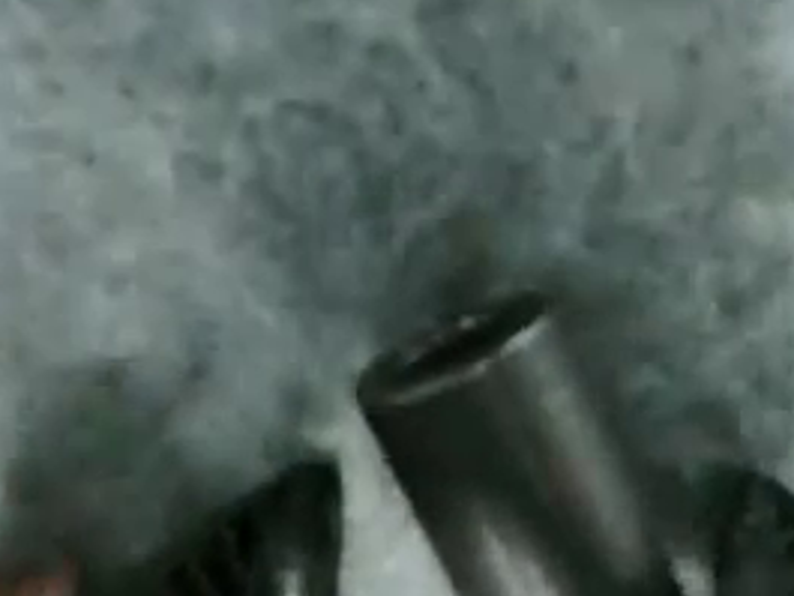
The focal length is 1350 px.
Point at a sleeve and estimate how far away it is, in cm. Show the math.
Pixel: (528, 522)
Endpoints: (451, 578), (644, 482)
Span in pixels = sqrt((644 - 451)**2 + (578 - 482)**2) = 216 px
Real span ~ 1.9 cm
Depth = focal length * real span / span in pixels = 1350 * 1.9 / 216 = 11.9 cm
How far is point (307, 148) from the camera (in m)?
0.12
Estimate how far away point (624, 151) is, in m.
0.12
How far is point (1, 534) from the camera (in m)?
0.13
